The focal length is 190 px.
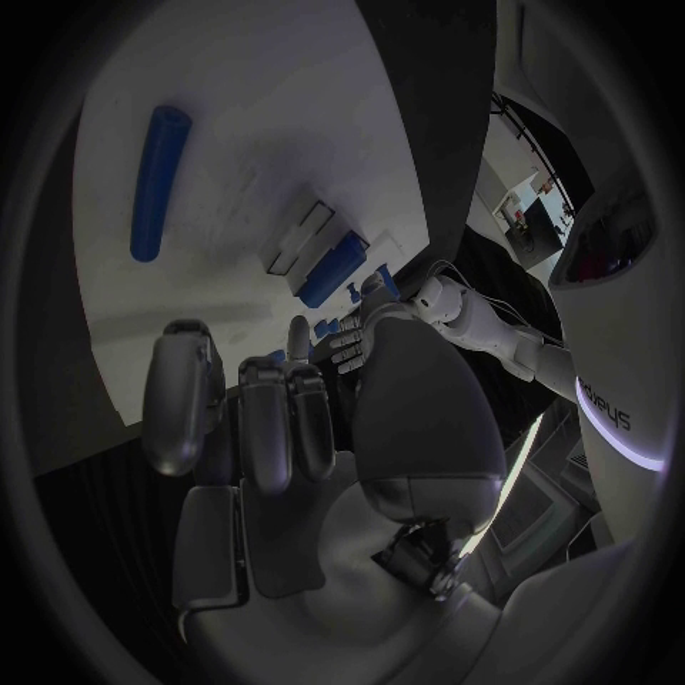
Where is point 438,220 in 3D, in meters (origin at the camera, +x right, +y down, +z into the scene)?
(0.152, -0.145, 0.242)

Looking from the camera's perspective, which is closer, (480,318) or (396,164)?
(396,164)

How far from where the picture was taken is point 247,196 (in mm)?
82

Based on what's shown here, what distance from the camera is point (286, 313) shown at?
0.735 feet

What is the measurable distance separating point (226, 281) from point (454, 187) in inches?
10.40

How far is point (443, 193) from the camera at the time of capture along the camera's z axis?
7.24 inches

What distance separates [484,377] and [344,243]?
1.413m

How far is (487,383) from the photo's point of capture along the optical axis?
1.074 metres

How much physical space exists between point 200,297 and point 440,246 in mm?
424

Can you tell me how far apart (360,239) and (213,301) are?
0.121 meters

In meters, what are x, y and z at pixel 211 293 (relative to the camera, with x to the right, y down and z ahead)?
(-0.092, -0.028, 0.121)

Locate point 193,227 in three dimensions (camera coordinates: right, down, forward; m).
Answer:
(-0.074, -0.047, 0.075)

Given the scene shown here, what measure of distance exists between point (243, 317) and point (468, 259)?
4.765 feet

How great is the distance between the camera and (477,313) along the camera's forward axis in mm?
358

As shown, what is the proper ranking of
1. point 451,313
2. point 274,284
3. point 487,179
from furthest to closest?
1. point 487,179
2. point 451,313
3. point 274,284

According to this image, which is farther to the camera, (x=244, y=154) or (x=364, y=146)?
(x=364, y=146)

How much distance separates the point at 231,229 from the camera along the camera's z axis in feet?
0.303

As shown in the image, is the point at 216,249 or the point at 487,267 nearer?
the point at 216,249

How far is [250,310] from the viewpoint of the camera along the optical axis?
167mm

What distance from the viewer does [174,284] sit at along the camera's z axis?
9.2cm

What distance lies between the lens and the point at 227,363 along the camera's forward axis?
213 mm

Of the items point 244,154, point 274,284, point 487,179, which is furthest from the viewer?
point 487,179

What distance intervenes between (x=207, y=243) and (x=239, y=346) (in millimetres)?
117
